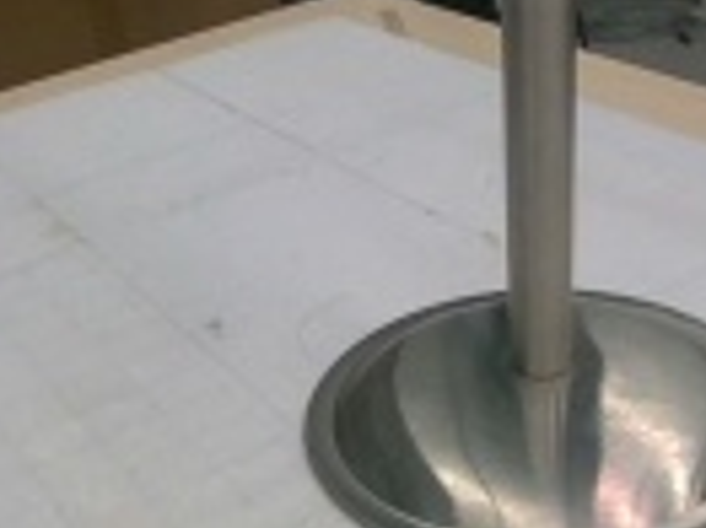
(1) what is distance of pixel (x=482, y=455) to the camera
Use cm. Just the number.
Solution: 34.6
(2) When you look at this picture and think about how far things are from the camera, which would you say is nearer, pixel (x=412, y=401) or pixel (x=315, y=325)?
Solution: pixel (x=412, y=401)
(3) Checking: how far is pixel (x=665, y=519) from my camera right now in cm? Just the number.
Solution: 31.7
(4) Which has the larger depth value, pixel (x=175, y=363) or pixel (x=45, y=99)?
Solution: pixel (x=45, y=99)
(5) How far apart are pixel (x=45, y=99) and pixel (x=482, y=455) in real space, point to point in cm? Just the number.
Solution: 46.7
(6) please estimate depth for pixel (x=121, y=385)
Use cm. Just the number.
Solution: 41.1
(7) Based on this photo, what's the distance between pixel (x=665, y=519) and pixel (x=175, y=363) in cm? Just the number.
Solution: 18.3
